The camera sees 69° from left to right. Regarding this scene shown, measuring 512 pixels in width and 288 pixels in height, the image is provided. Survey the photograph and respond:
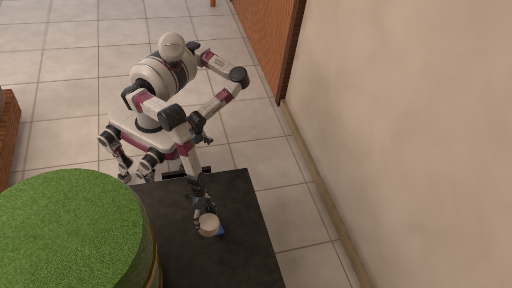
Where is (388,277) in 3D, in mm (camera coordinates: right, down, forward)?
(753, 759, 2102)

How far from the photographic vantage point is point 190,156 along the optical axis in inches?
63.89

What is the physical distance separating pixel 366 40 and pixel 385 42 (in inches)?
6.75

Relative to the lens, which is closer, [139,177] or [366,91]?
[366,91]

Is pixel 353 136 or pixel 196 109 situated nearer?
pixel 353 136

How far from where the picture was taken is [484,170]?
54.46 inches

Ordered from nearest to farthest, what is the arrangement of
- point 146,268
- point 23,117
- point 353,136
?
point 146,268 < point 353,136 < point 23,117

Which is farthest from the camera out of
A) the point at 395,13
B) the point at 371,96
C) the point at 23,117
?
the point at 23,117

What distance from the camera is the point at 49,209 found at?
4.519 ft

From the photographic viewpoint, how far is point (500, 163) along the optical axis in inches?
51.75

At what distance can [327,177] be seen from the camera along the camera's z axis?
2.704m

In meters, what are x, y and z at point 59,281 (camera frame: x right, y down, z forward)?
(-0.643, 0.450, 1.211)

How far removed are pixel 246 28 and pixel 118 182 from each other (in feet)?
9.847

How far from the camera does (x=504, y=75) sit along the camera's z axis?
4.120 feet

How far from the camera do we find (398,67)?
5.839 ft

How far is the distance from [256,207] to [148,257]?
0.811 m

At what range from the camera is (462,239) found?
5.026 feet

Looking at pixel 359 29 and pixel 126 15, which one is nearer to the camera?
pixel 359 29

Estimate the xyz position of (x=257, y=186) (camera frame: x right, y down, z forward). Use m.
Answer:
(0.011, 0.319, 2.775)

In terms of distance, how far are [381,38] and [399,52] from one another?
162 millimetres

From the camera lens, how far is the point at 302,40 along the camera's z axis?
2.812 metres

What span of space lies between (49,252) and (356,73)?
5.725 feet

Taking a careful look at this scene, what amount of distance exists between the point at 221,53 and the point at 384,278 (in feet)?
8.754
